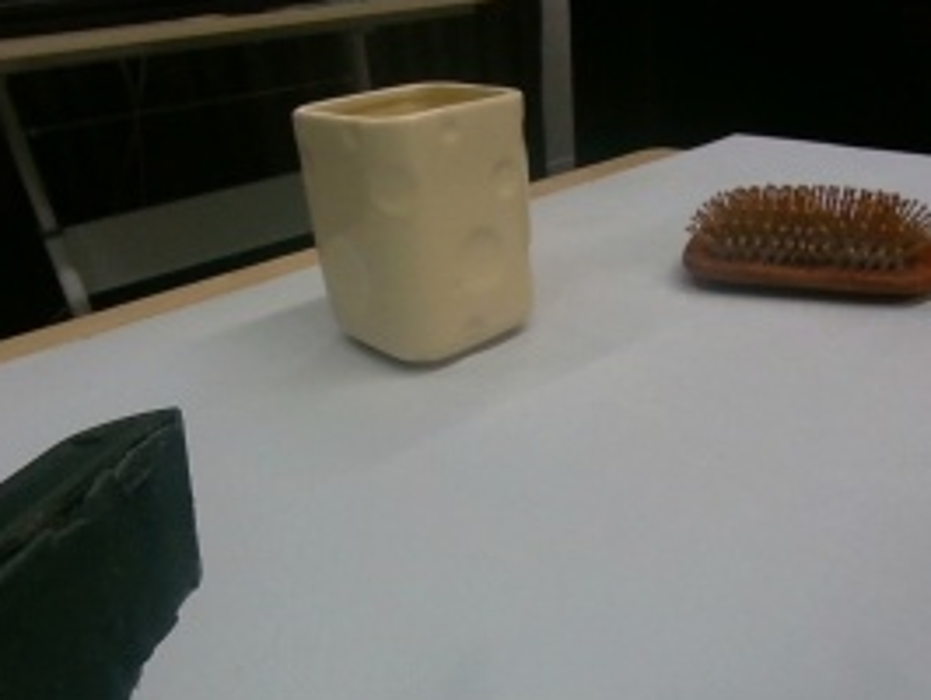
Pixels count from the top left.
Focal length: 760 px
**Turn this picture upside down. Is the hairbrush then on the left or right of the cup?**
left

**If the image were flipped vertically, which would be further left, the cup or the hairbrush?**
the cup

